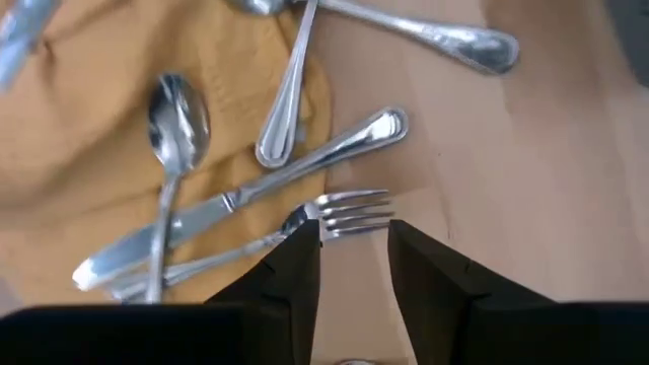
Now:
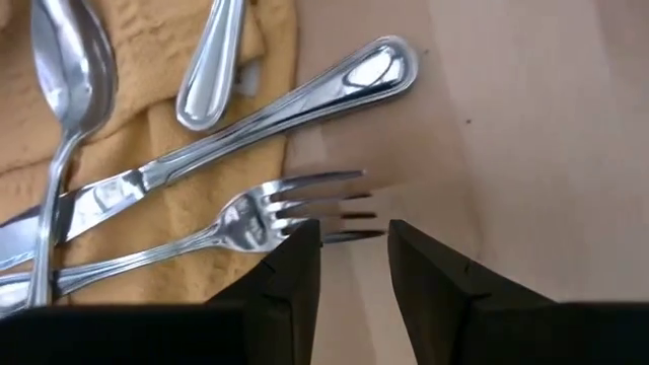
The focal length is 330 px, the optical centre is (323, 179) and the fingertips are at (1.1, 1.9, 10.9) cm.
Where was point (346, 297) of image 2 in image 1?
[369, 267]
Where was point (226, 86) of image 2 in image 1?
[290, 138]
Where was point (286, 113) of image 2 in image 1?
[328, 154]
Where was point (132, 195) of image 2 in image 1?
[223, 212]
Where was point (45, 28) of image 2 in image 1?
[161, 109]
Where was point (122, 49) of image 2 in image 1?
[215, 117]
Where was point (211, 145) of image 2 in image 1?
[279, 176]
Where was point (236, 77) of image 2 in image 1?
[295, 132]
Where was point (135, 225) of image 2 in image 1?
[223, 233]
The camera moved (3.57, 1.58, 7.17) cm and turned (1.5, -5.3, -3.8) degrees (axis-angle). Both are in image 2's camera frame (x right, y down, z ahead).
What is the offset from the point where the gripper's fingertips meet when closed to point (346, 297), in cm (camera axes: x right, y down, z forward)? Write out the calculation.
Match in image 1: (369, 267)
Lens distortion: small
Corrected for the turn = (369, 267) rotated by (-1.5, 5.3, 3.8) degrees = (395, 282)
Parallax in x = 395 - 346 = 49 px
Pixels from centre = 395 - 323 = 72 px
Depth = (focal length * move right - pixels from centre * move ahead) / parallax = (330 * 3.57 - 72 * 7.17) / 49 = (1178.1 - 516.24) / 49 = 661.86 / 49 = 13.5 cm
Right of the camera = (x - centre x) * depth / focal length = (346 - 323) * 13.5 / 330 = 0.9 cm
Down from the camera = (y - centre y) * depth / focal length = (297 - 179) * 13.5 / 330 = 4.8 cm
Offset = (right, down, depth) - fingertips = (0.9, 4.8, 13.5) - (1.1, 1.9, 10.9) = (-0.2, 2.9, 2.6) cm
Is that point where the fingertips would close? no
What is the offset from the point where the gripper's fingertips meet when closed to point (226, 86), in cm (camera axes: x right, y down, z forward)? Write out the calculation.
Match in image 1: (290, 138)
Lens distortion: small
Corrected for the turn = (290, 138) rotated by (-1.5, 5.3, 3.8) degrees = (323, 146)
Parallax in x = 323 - 226 = 97 px
Pixels from centre = 323 - 323 = 0 px
Depth = (focal length * move right - pixels from centre * move ahead) / parallax = (330 * 3.57 - 0 * 7.17) / 97 = (1178.1 - 0) / 97 = 1178.1 / 97 = 12.1 cm
Right of the camera = (x - centre x) * depth / focal length = (226 - 323) * 12.1 / 330 = -3.6 cm
Down from the camera = (y - centre y) * depth / focal length = (86 - 179) * 12.1 / 330 = -3.4 cm
Offset = (right, down, depth) - fingertips = (-3.6, -3.4, 12.1) - (1.1, 1.9, 10.9) = (-4.7, -5.3, 1.2) cm
Is that point where the fingertips would close? no
